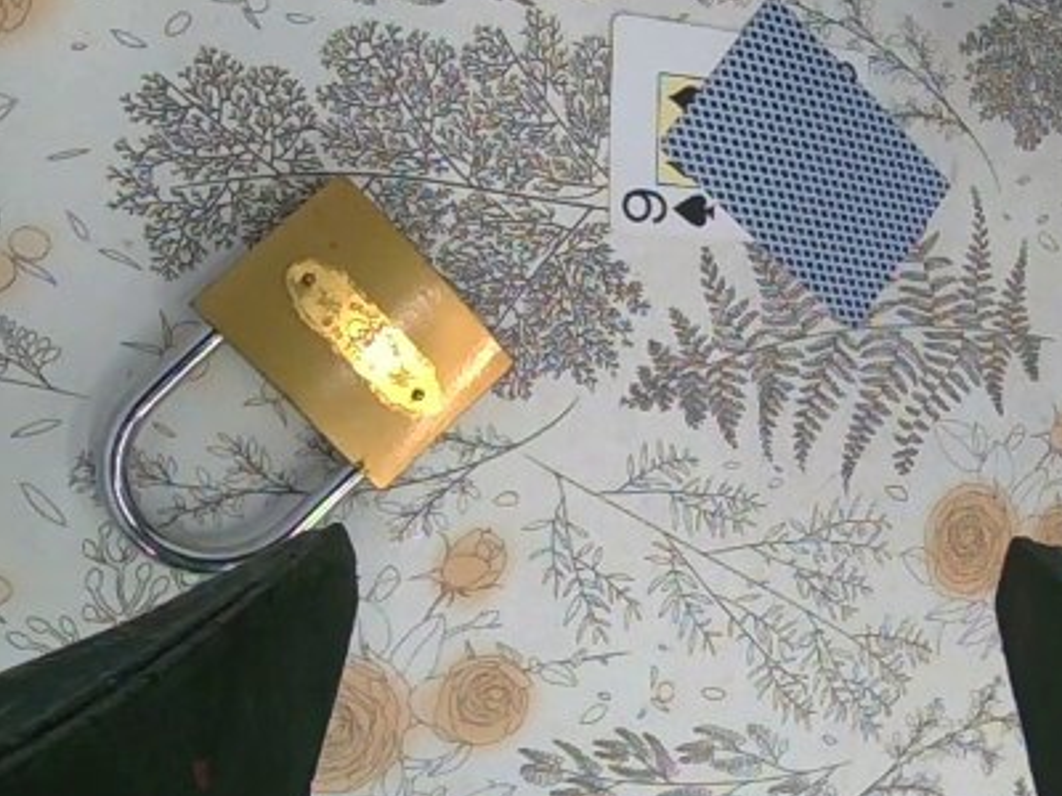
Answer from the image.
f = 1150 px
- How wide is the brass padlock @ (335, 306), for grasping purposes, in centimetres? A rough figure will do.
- ~5 centimetres.
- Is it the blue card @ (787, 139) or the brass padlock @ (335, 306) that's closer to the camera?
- The brass padlock.
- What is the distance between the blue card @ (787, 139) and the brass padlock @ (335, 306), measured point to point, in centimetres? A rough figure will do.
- ~15 centimetres.
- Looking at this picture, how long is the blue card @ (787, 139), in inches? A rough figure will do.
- ~3 inches.
